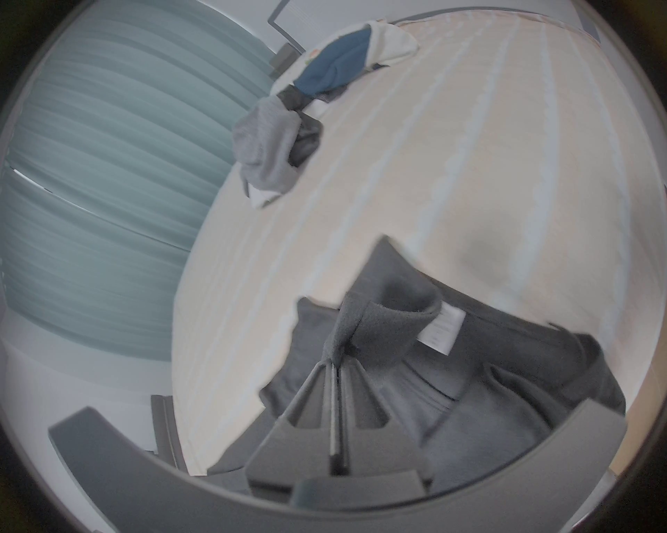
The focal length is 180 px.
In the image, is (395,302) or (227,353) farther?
(227,353)

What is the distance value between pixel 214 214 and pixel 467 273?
0.997 metres

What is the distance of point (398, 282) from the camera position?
0.417 ft

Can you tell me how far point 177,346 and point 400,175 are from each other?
1108 millimetres

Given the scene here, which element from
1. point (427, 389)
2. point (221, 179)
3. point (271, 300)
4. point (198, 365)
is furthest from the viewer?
point (221, 179)

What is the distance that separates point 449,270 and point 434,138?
13.8 cm

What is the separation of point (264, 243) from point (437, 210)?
25.3cm

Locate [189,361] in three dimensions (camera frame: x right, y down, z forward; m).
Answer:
(-0.487, 0.318, 0.461)

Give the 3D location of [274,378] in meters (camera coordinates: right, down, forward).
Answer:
(-0.067, 0.127, 0.179)

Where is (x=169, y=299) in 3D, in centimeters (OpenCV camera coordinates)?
(-154.1, 30.8, 130.4)

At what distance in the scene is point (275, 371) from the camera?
0.604 ft

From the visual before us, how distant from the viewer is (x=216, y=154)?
3.357 ft

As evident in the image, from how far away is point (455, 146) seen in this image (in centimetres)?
12.8

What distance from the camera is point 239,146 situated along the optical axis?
0.280 m

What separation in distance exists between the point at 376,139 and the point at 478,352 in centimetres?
24.2

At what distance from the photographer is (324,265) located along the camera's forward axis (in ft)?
0.611

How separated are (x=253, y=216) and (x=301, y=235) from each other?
0.637 feet

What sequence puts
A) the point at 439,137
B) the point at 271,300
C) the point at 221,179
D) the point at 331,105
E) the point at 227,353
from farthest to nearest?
1. the point at 221,179
2. the point at 331,105
3. the point at 227,353
4. the point at 271,300
5. the point at 439,137

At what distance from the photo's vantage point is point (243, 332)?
0.255 meters

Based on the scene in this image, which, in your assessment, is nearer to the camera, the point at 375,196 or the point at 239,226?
the point at 375,196

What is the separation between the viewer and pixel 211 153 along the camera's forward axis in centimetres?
99.6

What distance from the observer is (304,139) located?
0.888ft

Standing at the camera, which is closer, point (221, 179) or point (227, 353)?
point (227, 353)
